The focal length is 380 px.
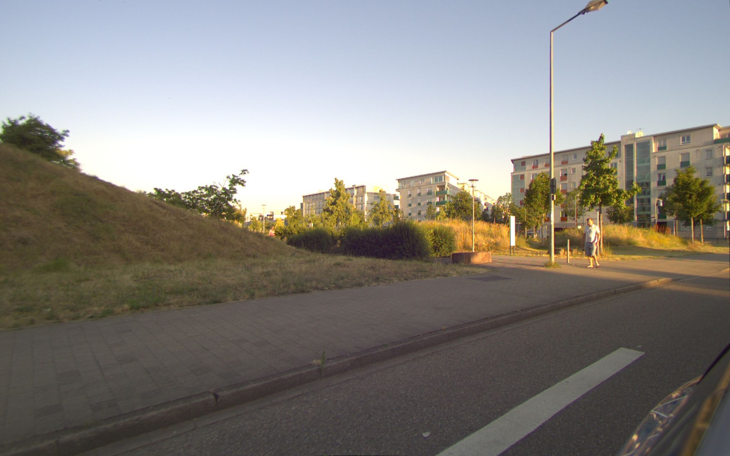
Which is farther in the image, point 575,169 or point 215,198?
point 575,169

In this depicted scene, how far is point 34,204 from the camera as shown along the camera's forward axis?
43.8ft

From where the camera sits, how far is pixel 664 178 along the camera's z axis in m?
66.0

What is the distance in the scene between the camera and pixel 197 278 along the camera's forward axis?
28.7 ft

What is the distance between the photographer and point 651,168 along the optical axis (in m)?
69.9

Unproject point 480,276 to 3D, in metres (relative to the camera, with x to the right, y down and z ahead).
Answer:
(3.29, 1.38, 10.30)

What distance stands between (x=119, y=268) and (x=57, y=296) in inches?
186

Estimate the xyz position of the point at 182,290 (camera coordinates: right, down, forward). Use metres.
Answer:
(-3.27, 1.19, 6.95)

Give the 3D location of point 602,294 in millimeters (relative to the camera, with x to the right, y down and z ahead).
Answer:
(5202, 1461, 8105)

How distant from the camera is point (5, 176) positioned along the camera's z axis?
46.7 feet

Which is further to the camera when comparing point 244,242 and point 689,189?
point 689,189

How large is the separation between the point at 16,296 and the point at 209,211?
46.2ft

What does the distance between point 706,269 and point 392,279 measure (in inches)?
490

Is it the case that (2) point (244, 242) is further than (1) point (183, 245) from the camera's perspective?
Yes

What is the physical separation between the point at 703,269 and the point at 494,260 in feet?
23.8

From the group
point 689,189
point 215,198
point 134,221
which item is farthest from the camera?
point 689,189

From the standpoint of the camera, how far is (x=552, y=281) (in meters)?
9.44

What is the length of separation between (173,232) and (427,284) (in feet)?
36.5

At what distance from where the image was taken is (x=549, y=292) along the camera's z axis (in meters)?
7.90

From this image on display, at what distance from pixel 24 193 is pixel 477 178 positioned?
20.9 meters

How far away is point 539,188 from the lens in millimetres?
29570

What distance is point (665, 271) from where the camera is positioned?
1269 cm

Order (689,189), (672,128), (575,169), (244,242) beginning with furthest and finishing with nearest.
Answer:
1. (575,169)
2. (672,128)
3. (689,189)
4. (244,242)
